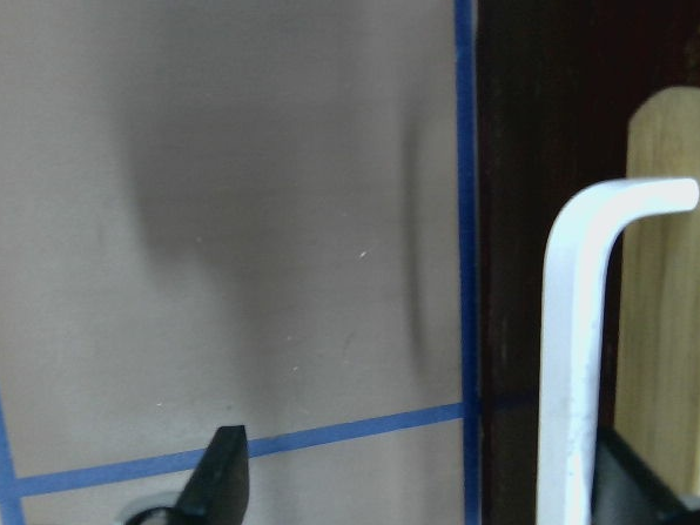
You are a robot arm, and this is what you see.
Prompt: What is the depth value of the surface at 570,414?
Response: 137 millimetres

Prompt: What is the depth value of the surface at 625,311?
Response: 173 millimetres

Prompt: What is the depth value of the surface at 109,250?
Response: 266 millimetres

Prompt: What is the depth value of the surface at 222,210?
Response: 274 millimetres

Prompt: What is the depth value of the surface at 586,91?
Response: 207 millimetres

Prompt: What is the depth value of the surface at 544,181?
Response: 240 millimetres

